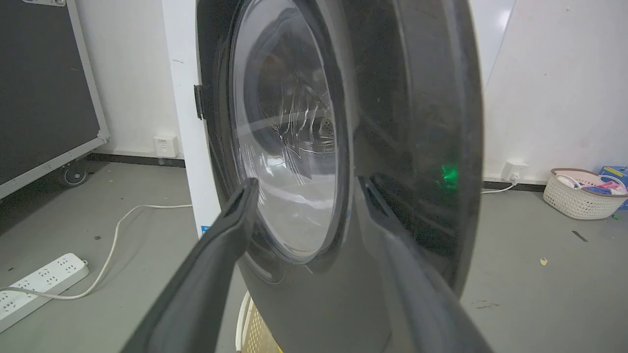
**Question:** How far is it from the surface at <561, 51> over to the surface at <494, 128>? Use mm.
**Answer:** roughly 366 millimetres

**Question:** Estimate the camera's range to the surface at <508, 207>. Use mm.
**Answer:** roughly 1043 millimetres

**Question:** camera to the surface at <171, 100> distance pls
Use mm.
**Answer:** roughly 1009 millimetres

**Question:** i need the depth for the surface at <562, 88>
Use mm.
**Answer:** roughly 936 millimetres

**Question:** Estimate depth: the surface at <163, 169>. Use mm.
**Answer:** roughly 1150 millimetres

